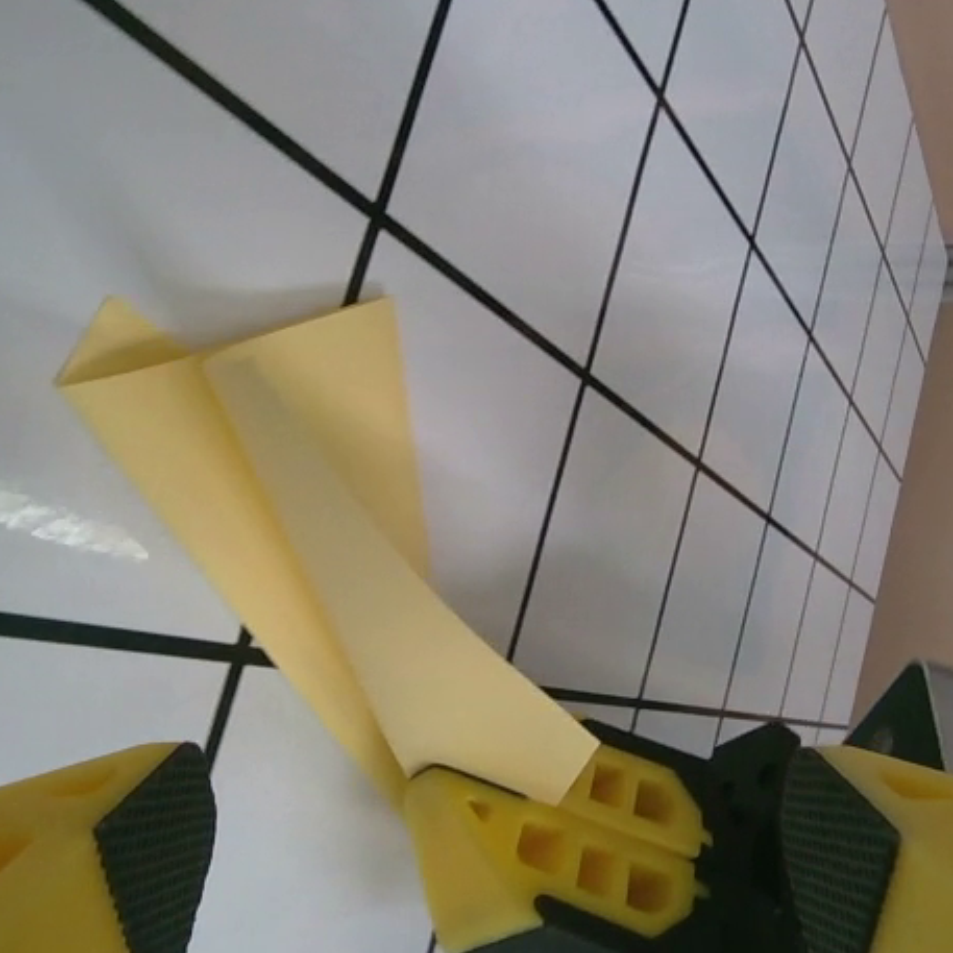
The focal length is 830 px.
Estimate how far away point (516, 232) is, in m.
0.224
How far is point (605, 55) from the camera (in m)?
0.246
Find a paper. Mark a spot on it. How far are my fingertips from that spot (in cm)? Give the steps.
Where the fingertips would meet: at (498, 782), depth ≈ 9.4 cm
Paper: at (288, 493), depth ≈ 16.5 cm
Ahead = object depth − fingertip depth = 16.5 − 9.4 = 7.1 cm
Right of the fingertips ≈ -4.1 cm
Down from the fingertips ≈ -3.2 cm
Distance = √(ahead² + right² + down²) = √(7.1² + (-4.1)² + (-3.2)²) = 8.8 cm
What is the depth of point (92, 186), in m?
0.135
